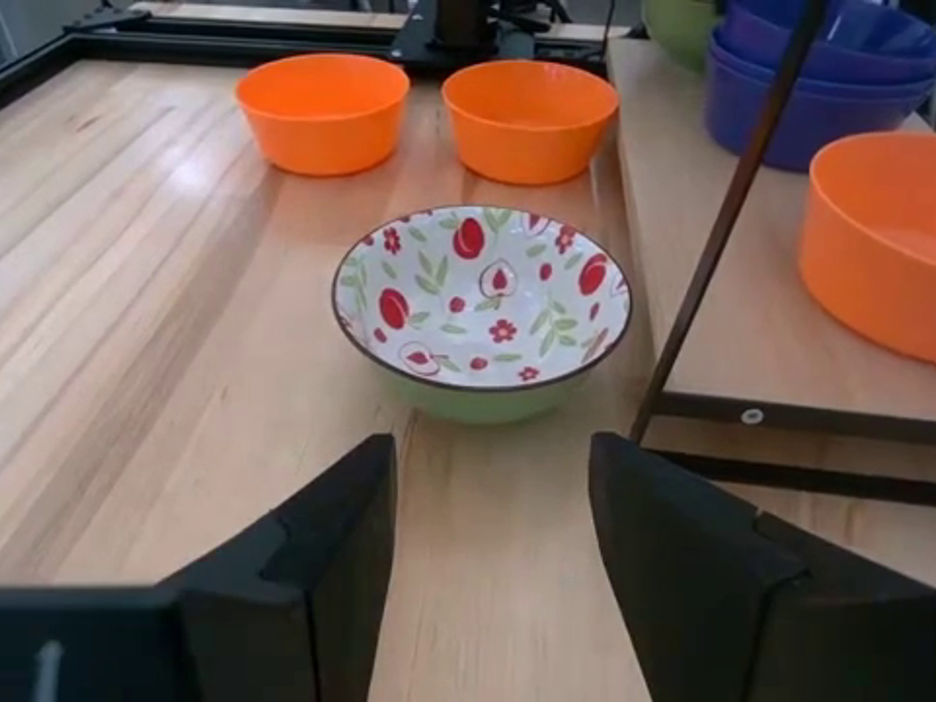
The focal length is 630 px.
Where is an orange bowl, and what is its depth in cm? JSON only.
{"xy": [533, 108], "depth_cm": 47.2}
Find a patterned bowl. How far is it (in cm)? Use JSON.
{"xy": [480, 293], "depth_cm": 30.9}
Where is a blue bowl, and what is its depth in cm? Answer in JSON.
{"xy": [860, 32], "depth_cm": 36.7}
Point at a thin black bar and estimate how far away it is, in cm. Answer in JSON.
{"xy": [923, 494], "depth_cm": 25.2}
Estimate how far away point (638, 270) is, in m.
0.293
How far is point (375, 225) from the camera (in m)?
0.388
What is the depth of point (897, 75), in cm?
30.6
